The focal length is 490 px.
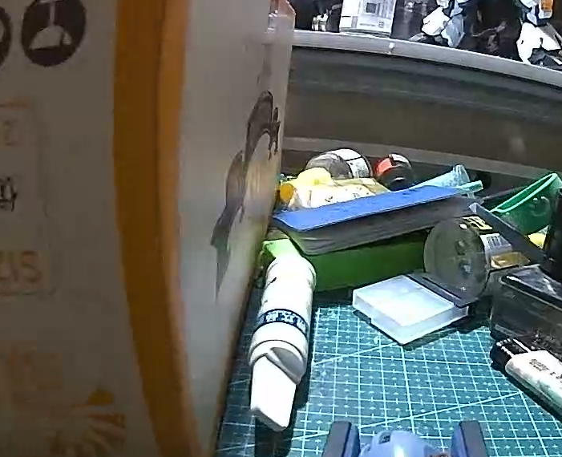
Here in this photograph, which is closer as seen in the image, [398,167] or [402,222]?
[402,222]

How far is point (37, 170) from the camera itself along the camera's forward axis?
9.3 centimetres

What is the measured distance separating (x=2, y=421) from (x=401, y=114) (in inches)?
19.38

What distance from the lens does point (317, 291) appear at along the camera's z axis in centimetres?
26.2

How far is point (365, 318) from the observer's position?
23.8cm

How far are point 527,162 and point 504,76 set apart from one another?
0.122 meters

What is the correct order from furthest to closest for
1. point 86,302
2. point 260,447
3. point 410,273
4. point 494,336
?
1. point 410,273
2. point 494,336
3. point 260,447
4. point 86,302

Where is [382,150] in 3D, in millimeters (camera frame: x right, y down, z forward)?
(106, -86, 526)

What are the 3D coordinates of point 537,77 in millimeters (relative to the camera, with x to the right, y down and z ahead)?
(233, -154, 414)

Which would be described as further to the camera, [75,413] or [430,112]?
[430,112]

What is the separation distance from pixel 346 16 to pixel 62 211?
1.367 feet

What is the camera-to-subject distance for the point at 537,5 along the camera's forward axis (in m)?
0.415

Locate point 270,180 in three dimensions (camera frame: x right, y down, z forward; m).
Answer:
(-0.007, -0.031, 0.319)

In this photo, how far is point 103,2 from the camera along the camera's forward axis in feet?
0.265

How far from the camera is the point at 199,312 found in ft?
0.439

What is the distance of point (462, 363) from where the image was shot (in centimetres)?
20.3

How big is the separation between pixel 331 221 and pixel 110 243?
6.70 inches

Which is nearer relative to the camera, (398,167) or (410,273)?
(410,273)

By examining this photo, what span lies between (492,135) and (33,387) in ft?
1.703

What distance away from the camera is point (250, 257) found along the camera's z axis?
0.239 meters

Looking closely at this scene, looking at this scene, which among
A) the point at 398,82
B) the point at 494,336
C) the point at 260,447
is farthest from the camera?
the point at 398,82

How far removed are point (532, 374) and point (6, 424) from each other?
196mm

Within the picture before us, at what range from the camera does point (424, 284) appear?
0.248m
